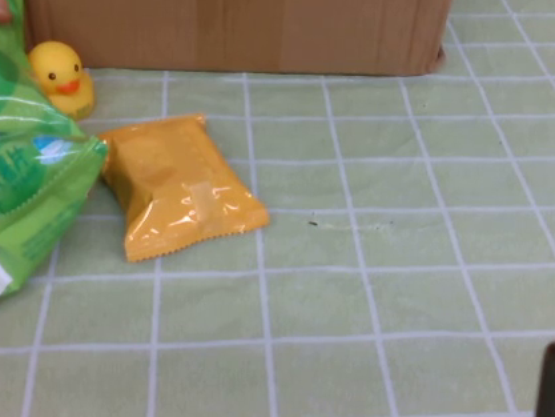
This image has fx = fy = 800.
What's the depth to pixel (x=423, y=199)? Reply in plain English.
About 42 cm.
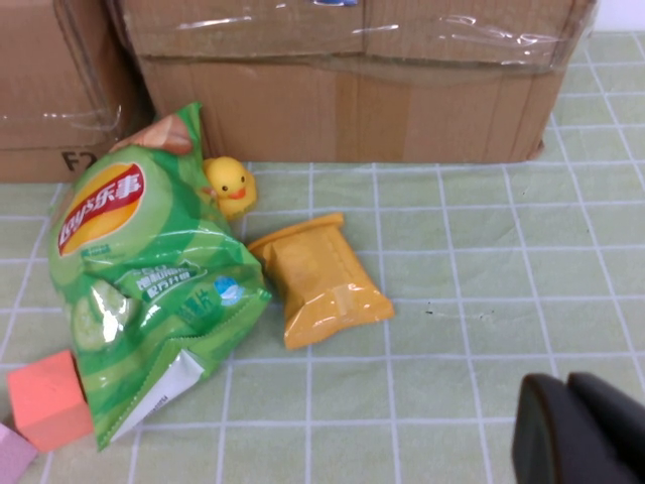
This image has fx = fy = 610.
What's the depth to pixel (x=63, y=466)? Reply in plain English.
About 34 cm.
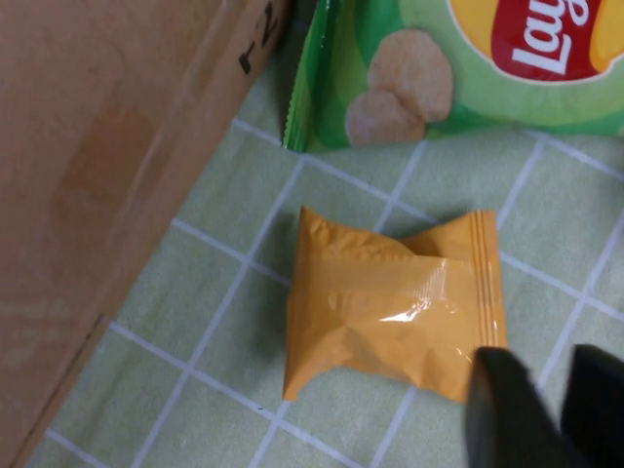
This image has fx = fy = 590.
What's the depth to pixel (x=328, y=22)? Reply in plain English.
About 23 cm.
